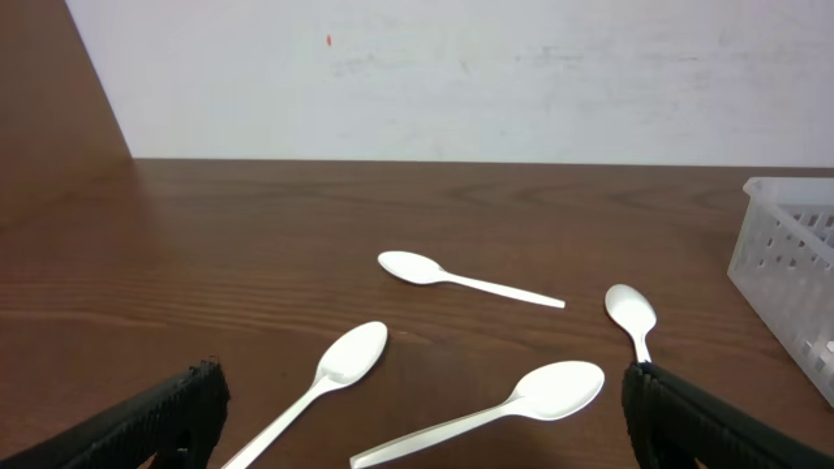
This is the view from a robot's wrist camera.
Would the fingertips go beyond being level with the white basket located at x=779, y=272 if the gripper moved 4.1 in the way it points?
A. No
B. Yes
A. No
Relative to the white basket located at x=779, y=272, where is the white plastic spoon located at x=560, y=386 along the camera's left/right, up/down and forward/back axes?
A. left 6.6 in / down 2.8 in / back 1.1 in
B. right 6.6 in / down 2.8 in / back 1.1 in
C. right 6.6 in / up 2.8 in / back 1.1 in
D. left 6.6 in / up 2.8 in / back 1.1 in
A. left 6.6 in / down 2.8 in / back 1.1 in
